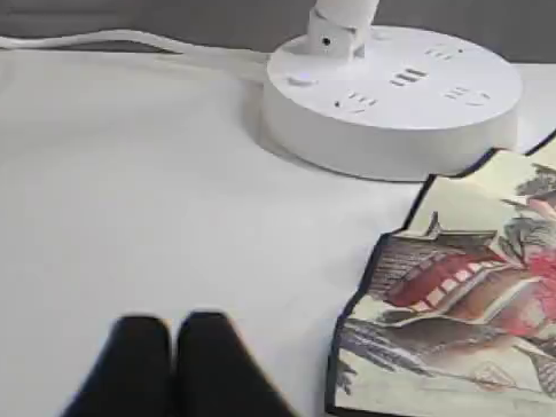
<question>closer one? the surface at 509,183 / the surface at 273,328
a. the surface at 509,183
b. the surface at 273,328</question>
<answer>b. the surface at 273,328</answer>
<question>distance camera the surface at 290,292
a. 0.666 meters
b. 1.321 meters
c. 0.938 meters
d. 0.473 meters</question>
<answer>d. 0.473 meters</answer>
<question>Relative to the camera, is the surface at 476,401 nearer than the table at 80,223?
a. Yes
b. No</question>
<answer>a. Yes</answer>
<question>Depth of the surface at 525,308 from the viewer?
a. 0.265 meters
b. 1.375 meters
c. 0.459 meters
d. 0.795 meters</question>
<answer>c. 0.459 meters</answer>
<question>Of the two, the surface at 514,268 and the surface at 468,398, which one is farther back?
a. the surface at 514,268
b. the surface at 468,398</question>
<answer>a. the surface at 514,268</answer>
